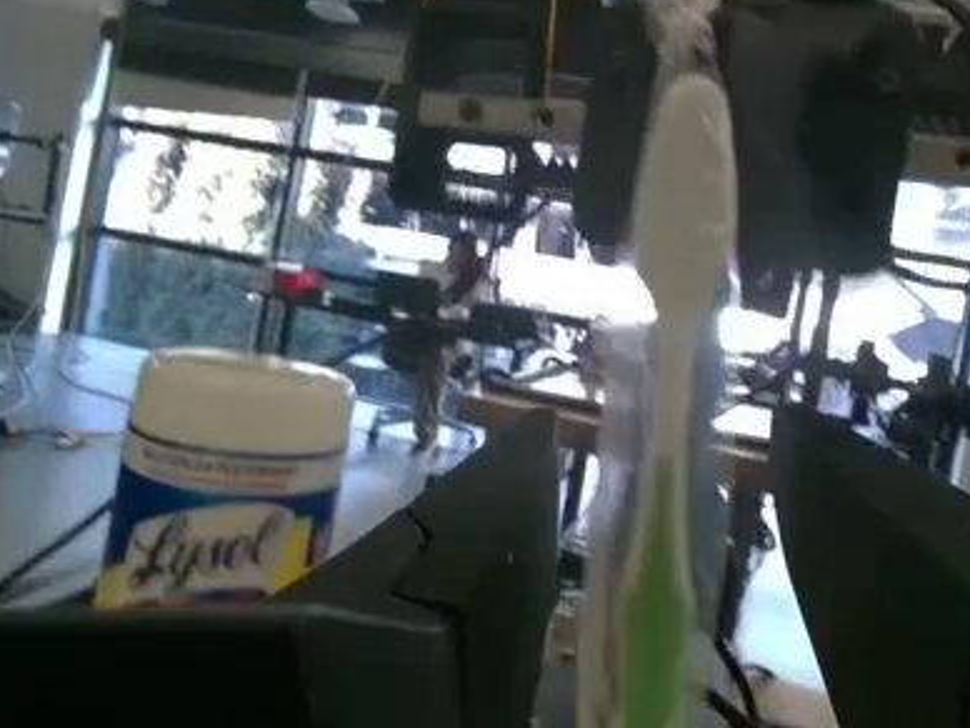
Operator: To slip past the white lid without contact, should the gripper travel along the right or left part of the frame?
Robot: right
Operator: The white lid should sit in the middle of the final image. Adding canvas is not allowed, only trimming: which side, left or right?
Robot: right
